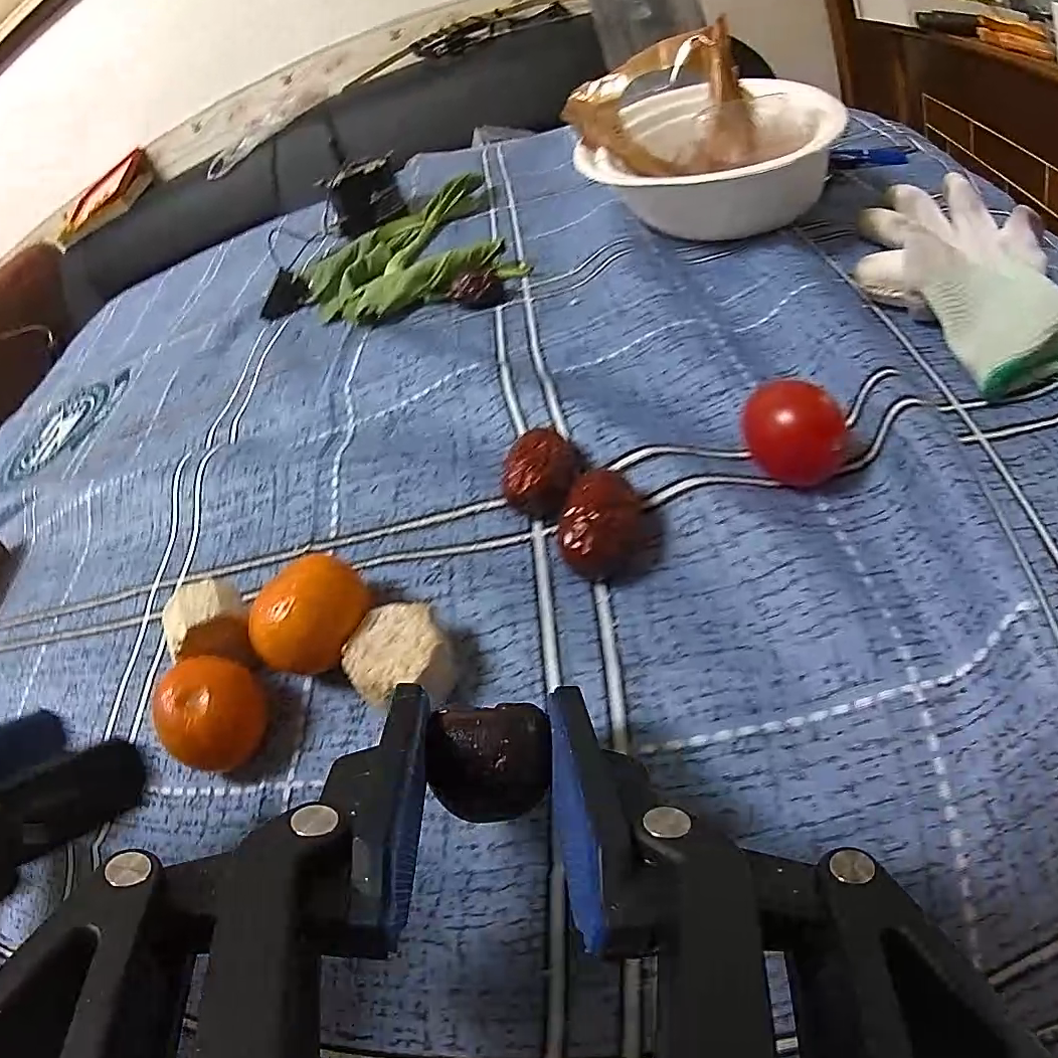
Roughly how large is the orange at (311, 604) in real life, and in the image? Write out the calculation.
Real span ≈ 3.4 cm
Edges: (275, 668), (338, 558)
Span in pixels = √((338 − 275)² + (668 − 558)²) = 127 px
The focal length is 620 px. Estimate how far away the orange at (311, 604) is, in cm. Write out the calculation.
Depth = focal length × real span ÷ span in pixels = 620 × 3.4 ÷ 127 = 16.6 cm
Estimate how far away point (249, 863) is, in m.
0.07
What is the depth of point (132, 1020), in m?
0.04
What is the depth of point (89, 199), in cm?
132.2
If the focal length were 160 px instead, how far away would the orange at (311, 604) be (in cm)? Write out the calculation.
Depth = focal length × real span ÷ span in pixels = 160 × 3.4 ÷ 127 = 4.3 cm
